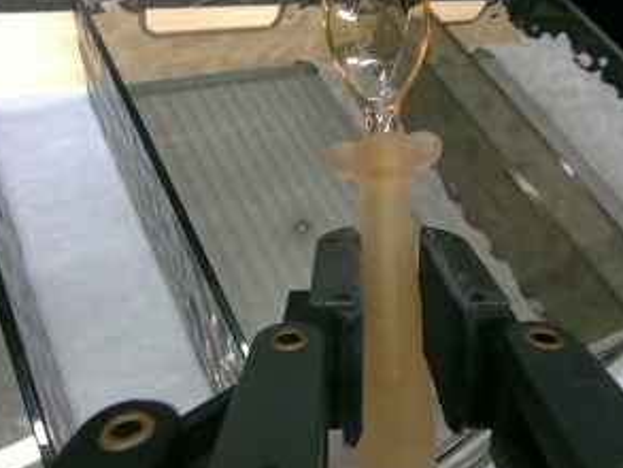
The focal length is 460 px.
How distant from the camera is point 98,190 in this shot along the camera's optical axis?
0.239m

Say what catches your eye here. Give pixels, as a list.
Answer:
- wire utensil (383, 298)

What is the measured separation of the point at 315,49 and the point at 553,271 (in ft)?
0.720

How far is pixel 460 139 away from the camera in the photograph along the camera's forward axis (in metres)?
0.236

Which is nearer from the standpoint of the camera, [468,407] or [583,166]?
[468,407]

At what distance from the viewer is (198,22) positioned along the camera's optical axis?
0.899 ft

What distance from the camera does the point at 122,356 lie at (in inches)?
7.87

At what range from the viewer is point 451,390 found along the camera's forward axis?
7.3 centimetres

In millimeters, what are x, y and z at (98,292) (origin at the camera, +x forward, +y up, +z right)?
(212, -26, -94)

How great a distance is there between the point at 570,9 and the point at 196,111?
0.293m

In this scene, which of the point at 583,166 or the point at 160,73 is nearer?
the point at 160,73

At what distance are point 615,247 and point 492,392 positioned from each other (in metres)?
0.188

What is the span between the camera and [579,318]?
0.198 metres

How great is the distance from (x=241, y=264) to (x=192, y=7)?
5.90 inches

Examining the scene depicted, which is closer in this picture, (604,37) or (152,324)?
(152,324)

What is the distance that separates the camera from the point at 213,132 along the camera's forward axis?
0.908ft

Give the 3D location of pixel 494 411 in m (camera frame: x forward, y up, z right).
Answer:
(0.069, -0.028, 0.029)

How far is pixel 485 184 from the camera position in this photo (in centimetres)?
22.8
